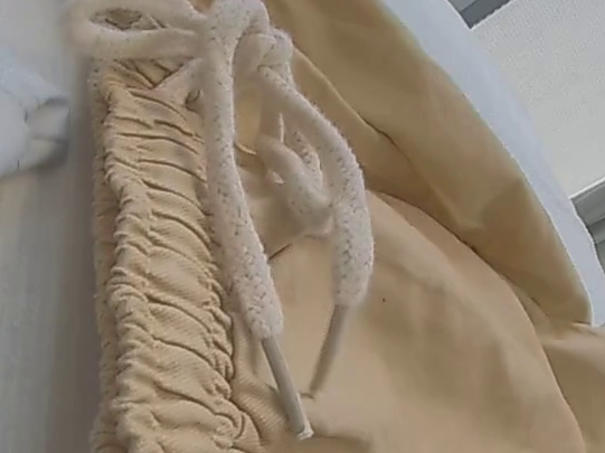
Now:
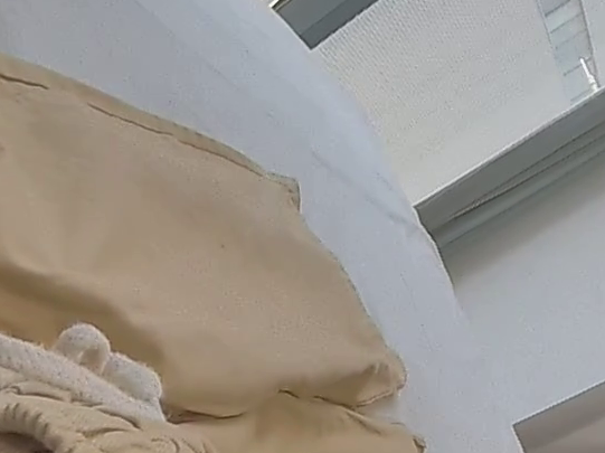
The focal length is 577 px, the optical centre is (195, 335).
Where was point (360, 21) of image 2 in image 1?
[508, 10]
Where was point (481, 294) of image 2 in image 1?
out of view
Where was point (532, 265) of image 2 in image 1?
out of view
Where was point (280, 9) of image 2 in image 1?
out of view
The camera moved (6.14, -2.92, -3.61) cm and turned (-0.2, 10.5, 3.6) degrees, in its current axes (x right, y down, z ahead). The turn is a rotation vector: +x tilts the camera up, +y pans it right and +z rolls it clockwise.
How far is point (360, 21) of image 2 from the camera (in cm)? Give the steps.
Match in image 1: (508, 10)
Lens distortion: too large to triangulate
Depth ≈ 138.5 cm
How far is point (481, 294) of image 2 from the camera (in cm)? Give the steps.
Match in image 1: out of view, so can't triangulate
Depth ≈ 197.7 cm
